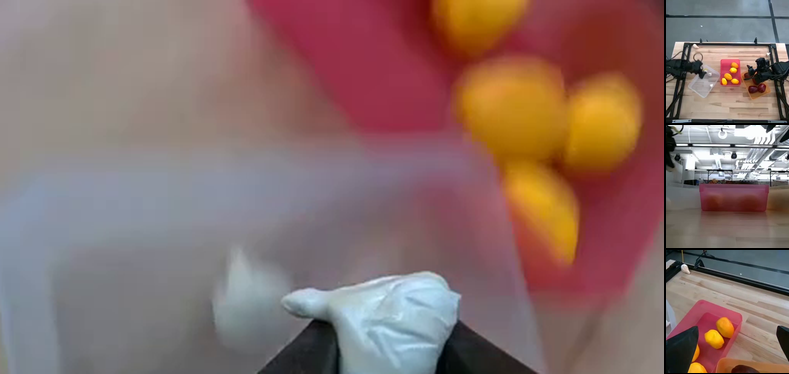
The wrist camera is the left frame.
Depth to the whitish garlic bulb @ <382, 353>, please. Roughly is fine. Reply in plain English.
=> 4 inches or so.
